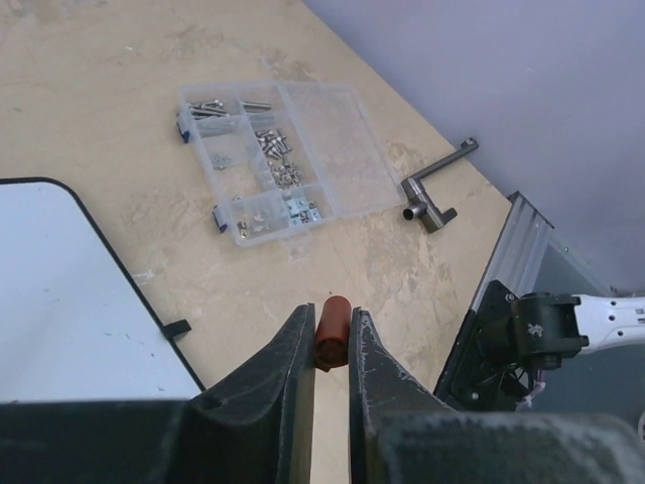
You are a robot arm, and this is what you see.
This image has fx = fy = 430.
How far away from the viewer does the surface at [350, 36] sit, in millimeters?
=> roughly 713 mm
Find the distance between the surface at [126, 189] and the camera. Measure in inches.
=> roughly 18.8 in
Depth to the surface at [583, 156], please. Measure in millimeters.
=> roughly 643 mm
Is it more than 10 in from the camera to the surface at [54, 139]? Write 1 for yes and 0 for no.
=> 1
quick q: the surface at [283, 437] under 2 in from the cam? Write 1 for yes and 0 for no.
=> 0
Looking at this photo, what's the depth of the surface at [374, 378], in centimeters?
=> roughly 8.5 cm
